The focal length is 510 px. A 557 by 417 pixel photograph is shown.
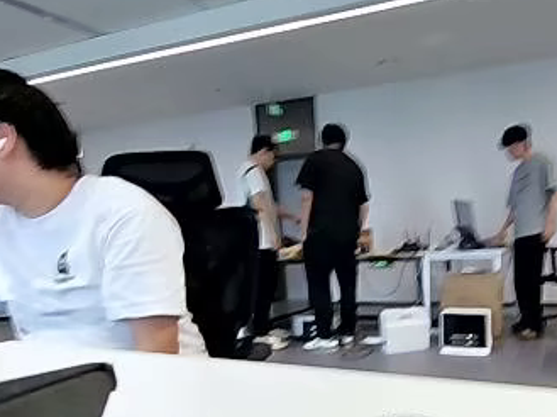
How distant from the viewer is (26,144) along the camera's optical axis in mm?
1037

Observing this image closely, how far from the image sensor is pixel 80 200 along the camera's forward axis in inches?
40.51

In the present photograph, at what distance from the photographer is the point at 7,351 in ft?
2.670

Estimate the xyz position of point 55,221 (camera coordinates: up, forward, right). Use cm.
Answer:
(-3.1, 103.0, -39.2)

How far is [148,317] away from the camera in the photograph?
975 mm

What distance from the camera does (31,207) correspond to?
3.458 feet

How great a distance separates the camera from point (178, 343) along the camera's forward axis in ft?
3.282

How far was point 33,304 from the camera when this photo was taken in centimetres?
104.3

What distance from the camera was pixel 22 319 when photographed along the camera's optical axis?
106.4 cm

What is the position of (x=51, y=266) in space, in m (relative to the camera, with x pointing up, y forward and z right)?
(-0.113, 1.025, -0.403)

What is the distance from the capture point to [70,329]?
3.348ft
